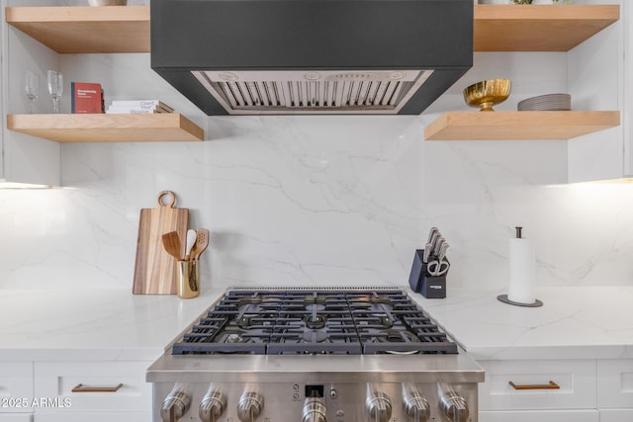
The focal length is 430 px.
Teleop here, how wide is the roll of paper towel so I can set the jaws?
Best guess: 0.3 feet.

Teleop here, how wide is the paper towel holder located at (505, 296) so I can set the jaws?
Best guess: 0.6 feet.

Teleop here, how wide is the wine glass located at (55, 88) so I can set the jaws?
Best guess: 0.2 feet.

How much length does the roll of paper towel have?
Somewhere around 0.8 feet.

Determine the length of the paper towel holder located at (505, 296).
Looks like 1.1 feet.

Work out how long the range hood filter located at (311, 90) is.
Probably 2.8 feet.

